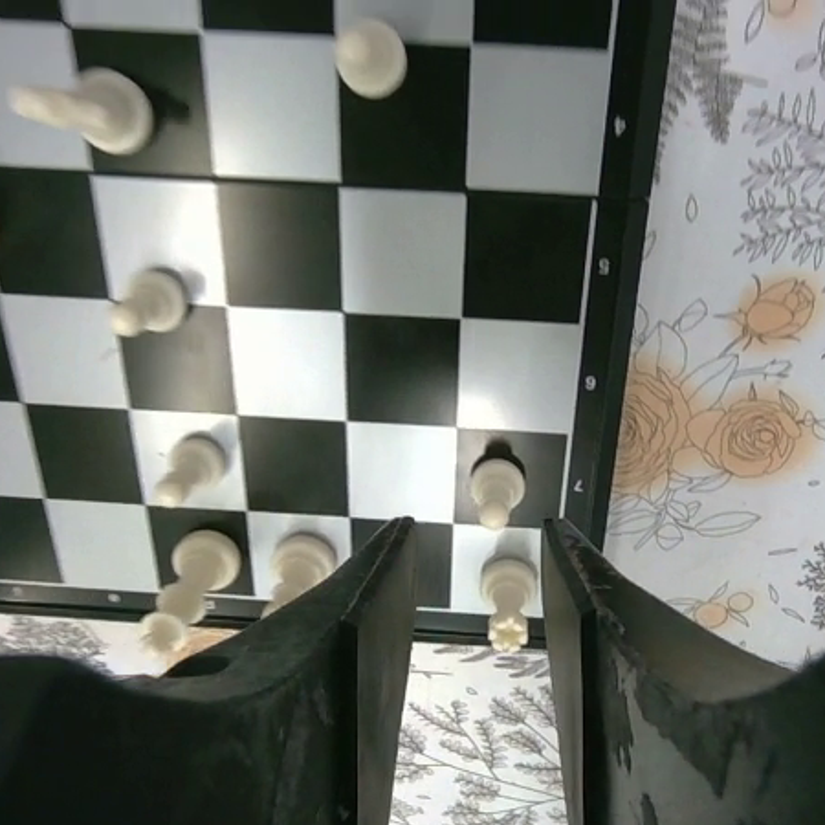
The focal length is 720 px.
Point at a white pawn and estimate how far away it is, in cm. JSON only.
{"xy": [371, 50], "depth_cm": 16.3}
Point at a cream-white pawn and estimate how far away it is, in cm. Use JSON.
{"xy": [154, 307], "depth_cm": 18.2}
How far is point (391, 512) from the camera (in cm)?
21.7
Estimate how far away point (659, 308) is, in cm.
20.5
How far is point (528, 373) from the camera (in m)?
0.197
